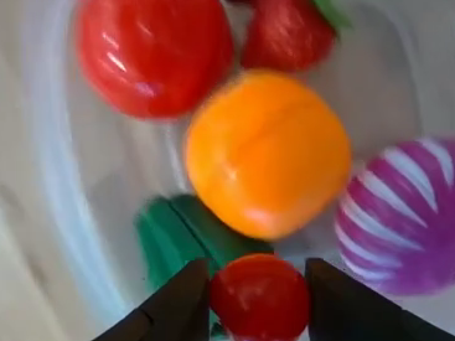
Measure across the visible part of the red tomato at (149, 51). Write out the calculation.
Physical size ≈ 5.2 cm
Edges: (79, 51), (232, 51)
Size in pixels = 232 − 79 = 153 px
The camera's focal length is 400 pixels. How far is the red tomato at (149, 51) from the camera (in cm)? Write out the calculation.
Distance = focal length × physical size / size in pixels = 400 × 5.2 / 153 = 13.6 cm
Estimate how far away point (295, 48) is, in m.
0.13
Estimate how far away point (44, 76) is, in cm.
18.6
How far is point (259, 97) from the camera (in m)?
0.12
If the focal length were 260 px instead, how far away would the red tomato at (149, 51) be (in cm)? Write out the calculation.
Distance = focal length × physical size / size in pixels = 260 × 5.2 / 153 = 8.8 cm
